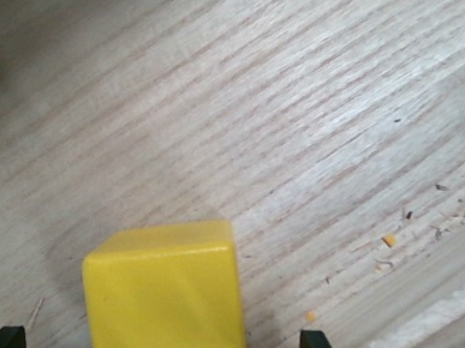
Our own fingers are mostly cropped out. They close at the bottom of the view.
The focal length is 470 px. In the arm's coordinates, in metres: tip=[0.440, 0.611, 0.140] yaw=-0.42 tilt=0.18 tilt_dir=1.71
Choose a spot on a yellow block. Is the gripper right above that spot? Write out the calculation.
Yellow block: pixel (161, 283)
Spot straight below the gripper: (167, 341)
Offset right in the image ≈ 0.001 m
Offset up in the image ≈ 0.024 m
Image right, in the arm's axes = (cos(yaw), sin(yaw)) = (cos(-0.42), sin(-0.42)) = (0.913, -0.408)
Image up, in the arm's axes = (-sin(yaw), cos(yaw)) = (0.408, 0.913)
Move = offset right × image right + offset up × image up = 0.001 × (0.913, -0.408) + 0.024 × (0.408, 0.913) = (0.011, 0.022) m
Target = tip + move = (0.440, 0.611) + (0.011, 0.022) = (0.451, 0.633) m
Distance to move = √(0.011² + 0.022²) = 0.025 m
Lined up (within 0.02 m)? 0.025 ≥ 0.02, so no
